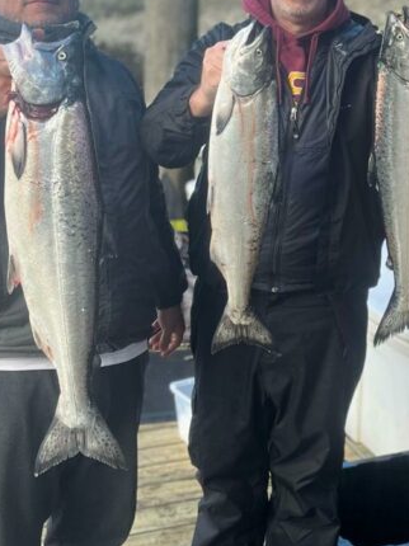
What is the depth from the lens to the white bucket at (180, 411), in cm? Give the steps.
Opposite edges: (186, 377), (186, 445)
Actual size parallel to the image plane: about 31.6 cm
Size in pixels = 445 - 377 = 68 px
Focal length: about 920 px
Depth = focal length * actual size / size in pixels = 920 * 31.6 / 68 = 427.5 cm
